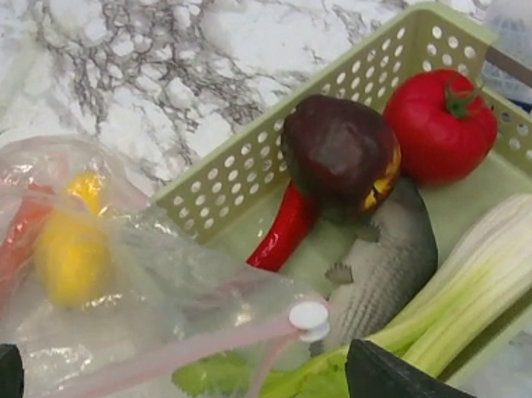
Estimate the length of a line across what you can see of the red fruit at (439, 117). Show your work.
Real size ≈ 7.9 cm
Endpoints: (425, 72), (460, 179)
Size in the image = √((460 − 425)² + (179 − 72)²) = 113 px
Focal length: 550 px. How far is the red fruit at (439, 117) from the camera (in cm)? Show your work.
Distance from the camera = focal length × real size ÷ size in the image = 550 × 7.9 ÷ 113 = 38.5 cm
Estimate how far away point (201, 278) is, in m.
0.285
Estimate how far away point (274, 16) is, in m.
0.530
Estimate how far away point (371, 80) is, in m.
0.422
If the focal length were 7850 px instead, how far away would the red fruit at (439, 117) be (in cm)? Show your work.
Distance from the camera = focal length × real size ÷ size in the image = 7850 × 7.9 ÷ 113 = 548.8 cm
